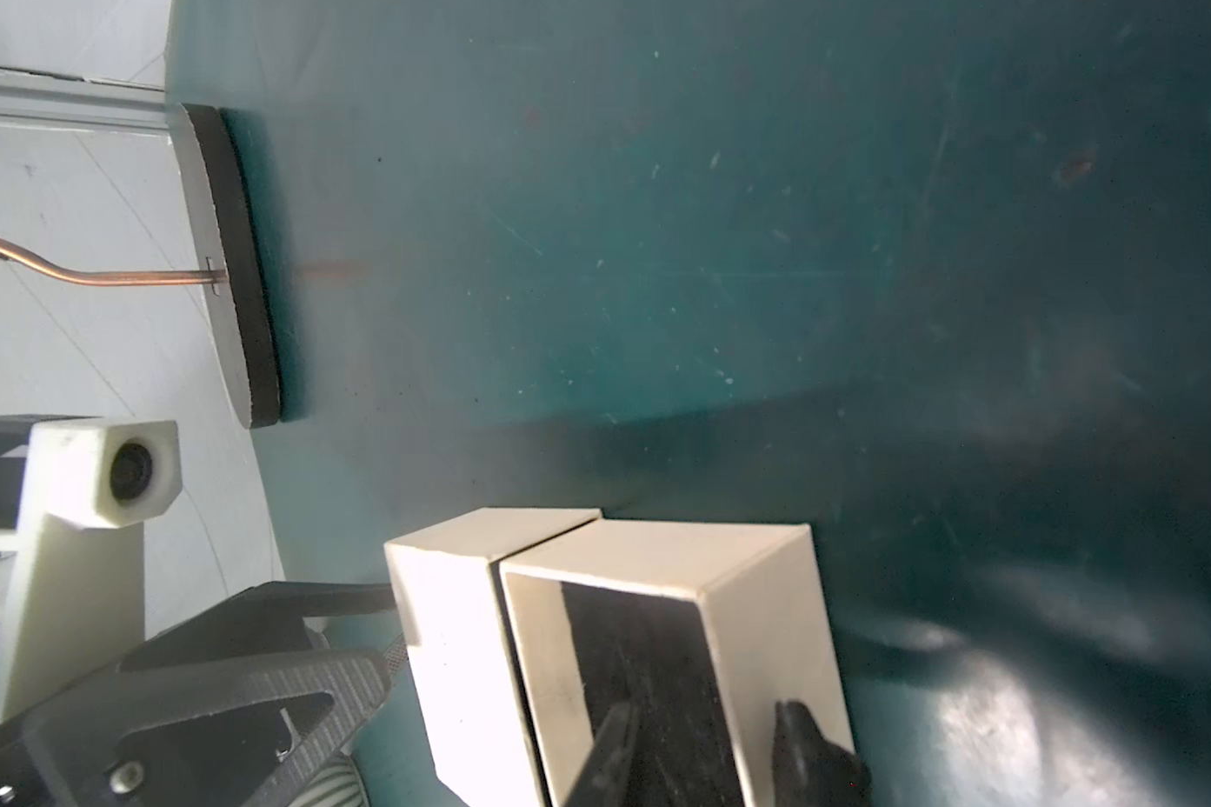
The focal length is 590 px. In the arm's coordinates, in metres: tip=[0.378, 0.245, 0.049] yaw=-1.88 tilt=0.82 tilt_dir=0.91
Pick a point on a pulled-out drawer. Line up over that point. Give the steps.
Pulled-out drawer: at (785, 620)
Where the gripper would land: (736, 708)
Offset right in the image ≈ 0.000 m
Offset up in the image ≈ 0.010 m
Image right, in the arm's axes = (cos(yaw), sin(yaw)) = (cos(-1.88), sin(-1.88)) = (-0.304, -0.953)
Image up, in the arm's axes = (-sin(yaw), cos(yaw)) = (0.953, -0.304)
Move = offset right * image right + offset up * image up = 0.000 * (-0.304, -0.953) + 0.010 * (0.953, -0.304) = (0.010, -0.003) m
Goal = tip + move = (0.378, 0.245) + (0.010, -0.003) = (0.388, 0.242) m
Length of the move = sqrt(0.010^2 + (-0.003)^2) = 0.010 m
Lined up before the move (within 0.02 m)? 0.010 < 0.02, so yes
